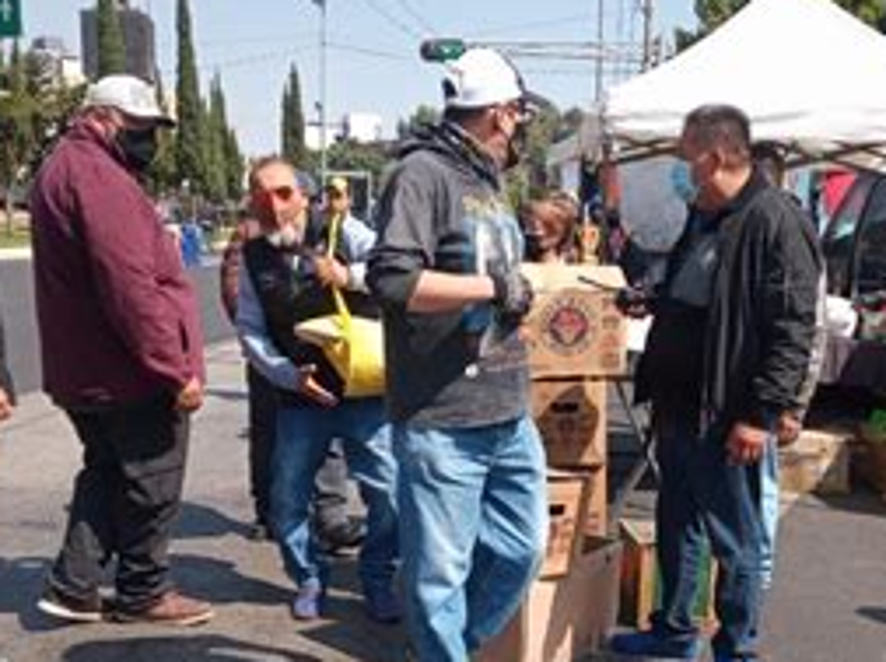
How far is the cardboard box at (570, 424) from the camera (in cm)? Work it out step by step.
Edges: (570, 379), (570, 470)
Real span ≈ 35.9 cm
Apparent span = 470 - 379 = 91 px
Focal length ≈ 1350 px
Distance from the camera = focal length × real span / apparent span = 1350 × 35.9 / 91 = 532.6 cm
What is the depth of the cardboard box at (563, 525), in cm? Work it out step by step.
Edges: (568, 473), (558, 577)
Real span ≈ 36.9 cm
Apparent span = √((568 - 558)² + (577 - 473)²) = 104 px
Distance from the camera = focal length × real span / apparent span = 1350 × 36.9 / 104 = 479.0 cm
